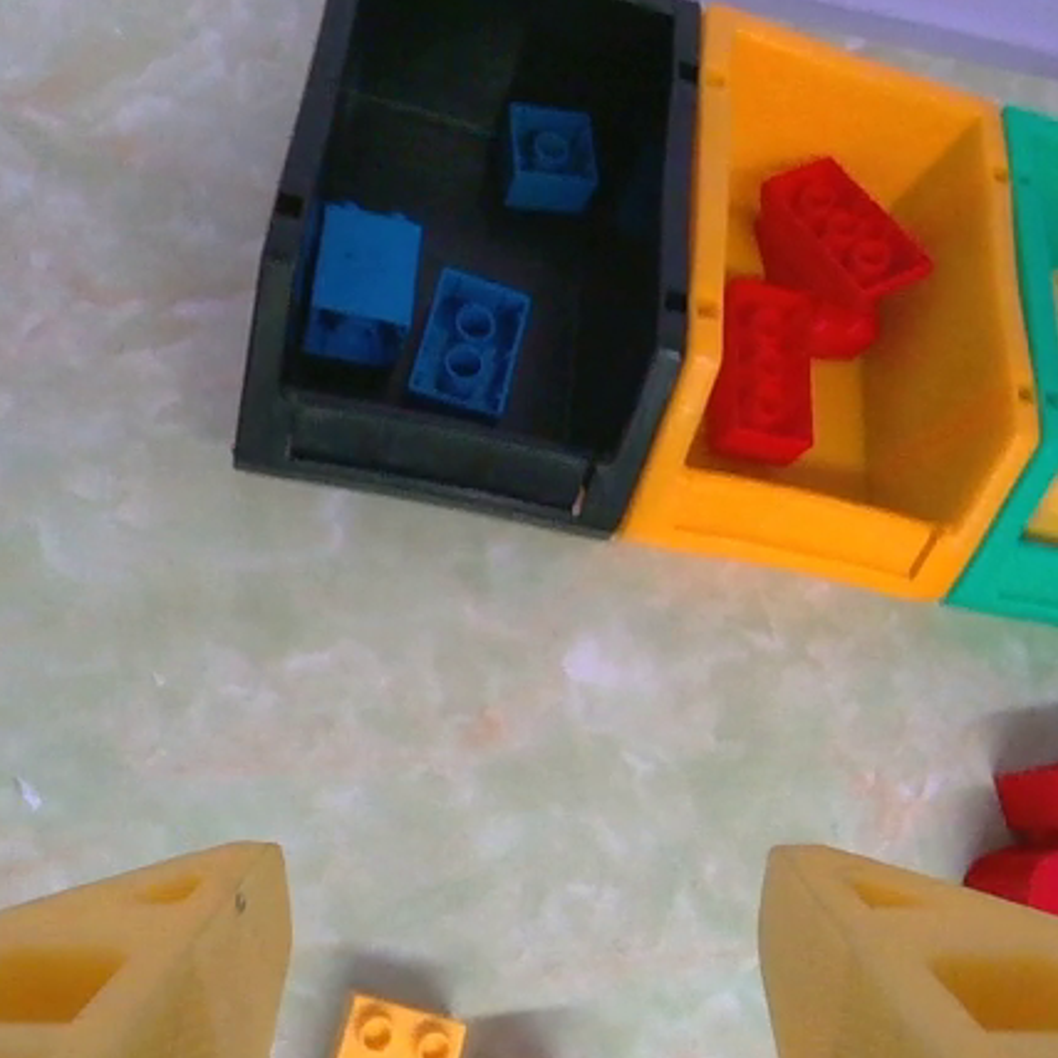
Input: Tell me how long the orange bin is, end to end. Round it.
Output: Along its longest axis, the orange bin measures 0.18 meters.
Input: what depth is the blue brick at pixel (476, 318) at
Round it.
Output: The distance between the camera and the blue brick at pixel (476, 318) comes out to 0.33 meters.
